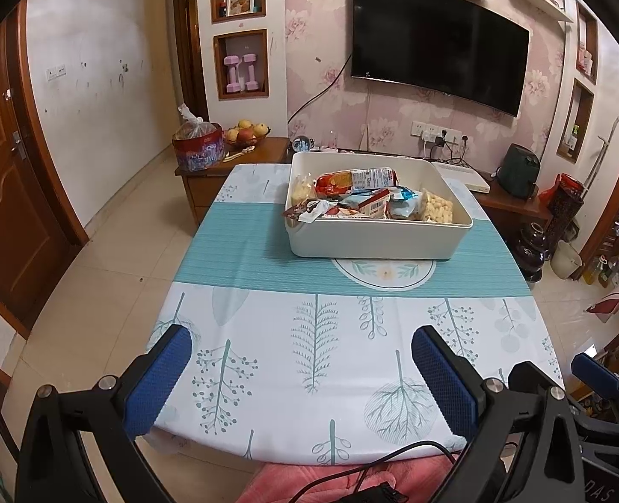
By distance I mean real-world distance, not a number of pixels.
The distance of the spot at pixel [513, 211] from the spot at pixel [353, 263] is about 4.6 ft.
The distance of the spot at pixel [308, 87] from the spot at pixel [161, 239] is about 4.2 ft.
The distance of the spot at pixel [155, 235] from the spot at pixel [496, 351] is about 5.8 ft.
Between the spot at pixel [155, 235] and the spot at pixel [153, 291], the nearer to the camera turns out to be the spot at pixel [153, 291].
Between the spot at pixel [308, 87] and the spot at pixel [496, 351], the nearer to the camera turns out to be the spot at pixel [496, 351].
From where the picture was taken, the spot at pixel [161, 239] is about 4.8 ft away.
